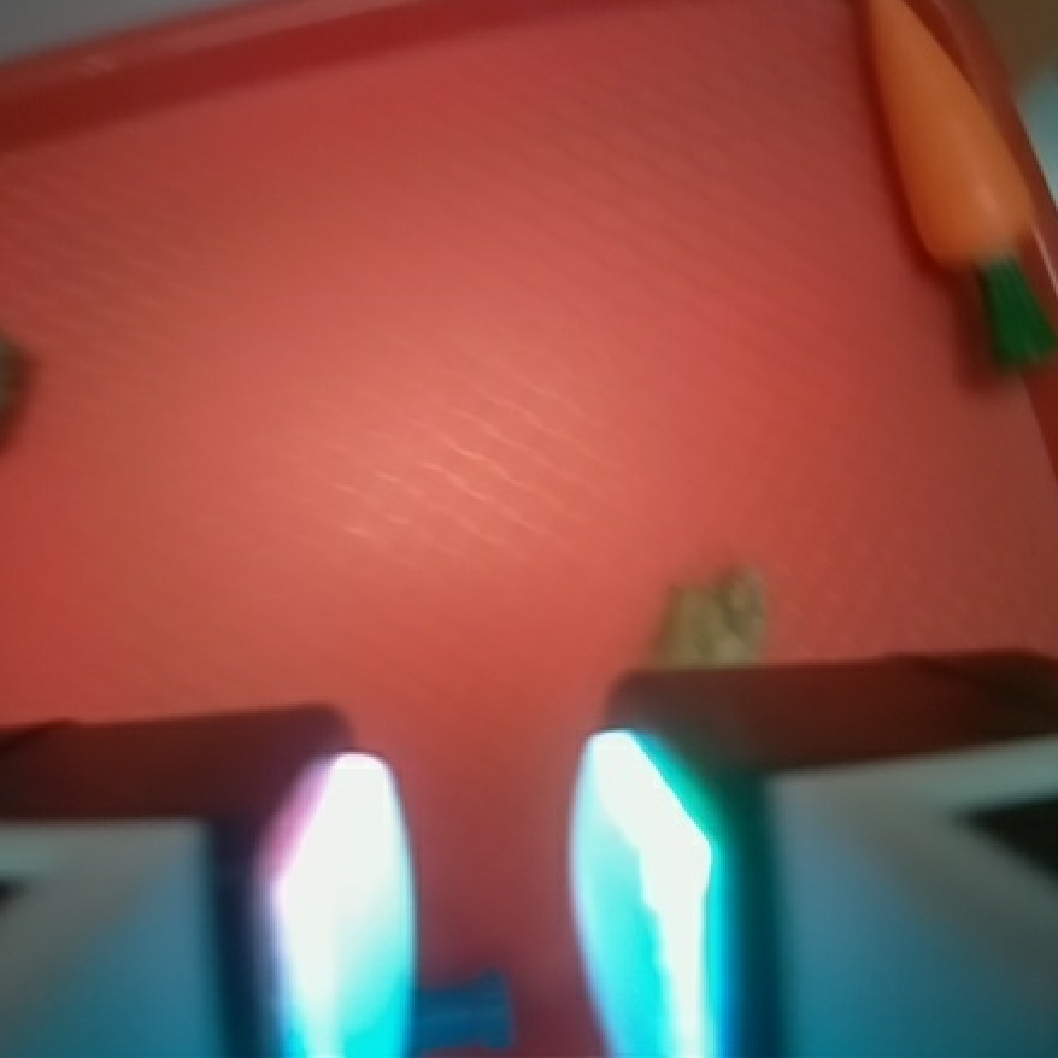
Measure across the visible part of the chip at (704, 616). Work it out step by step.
Physical span: about 2.8 cm
Opposite edges: (663, 616), (765, 616)
Span in pixels = 765 - 663 = 102 px
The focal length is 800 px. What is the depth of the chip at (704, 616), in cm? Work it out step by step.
Distance = focal length * physical span / span in pixels = 800 * 2.8 / 102 = 22.0 cm
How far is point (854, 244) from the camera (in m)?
0.23
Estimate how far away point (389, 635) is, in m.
0.21
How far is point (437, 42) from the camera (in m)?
0.23
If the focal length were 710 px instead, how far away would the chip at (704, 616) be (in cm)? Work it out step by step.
Distance = focal length * physical span / span in pixels = 710 * 2.8 / 102 = 19.5 cm
